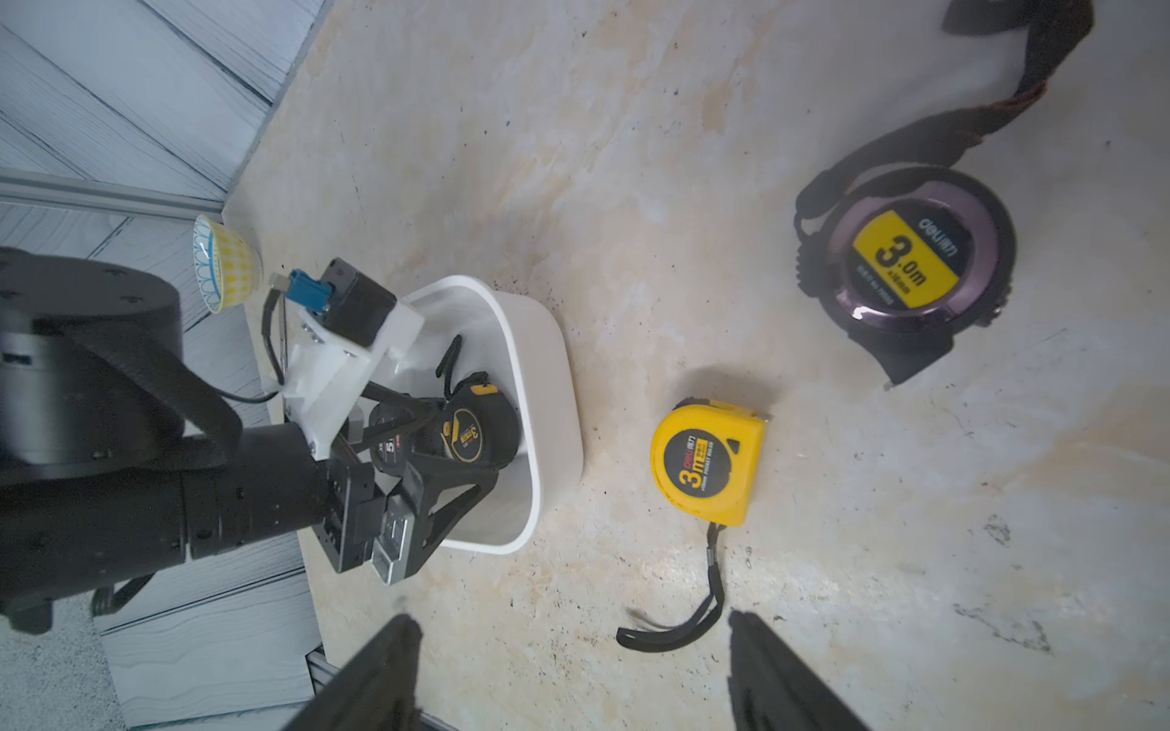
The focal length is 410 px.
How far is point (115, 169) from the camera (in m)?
0.559
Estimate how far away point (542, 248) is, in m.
0.284
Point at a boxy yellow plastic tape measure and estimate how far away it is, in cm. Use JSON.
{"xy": [709, 440], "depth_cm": 20.9}
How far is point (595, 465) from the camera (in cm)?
28.6
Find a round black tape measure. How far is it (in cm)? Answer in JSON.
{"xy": [908, 260], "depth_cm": 14.6}
